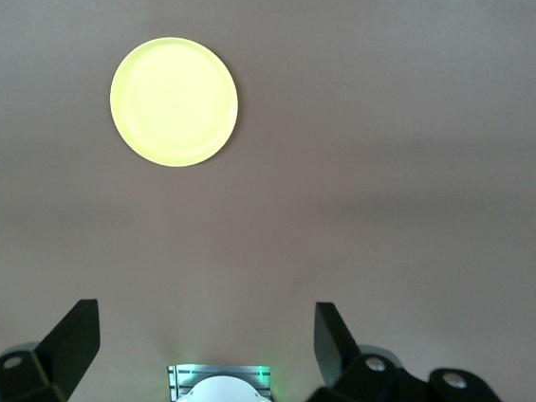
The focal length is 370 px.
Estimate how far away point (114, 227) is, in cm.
61.0
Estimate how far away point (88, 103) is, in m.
0.549
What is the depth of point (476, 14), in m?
0.493
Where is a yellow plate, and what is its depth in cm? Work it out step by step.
Location: (174, 104)
Edges: (128, 55), (220, 148)
Span in the image = sqrt((220 - 128)^2 + (148 - 55)^2) = 131 px
Physical span ≈ 18.6 cm
Distance from the camera = focal length * physical span / span in the image = 370 * 18.6 / 131 = 52.5 cm
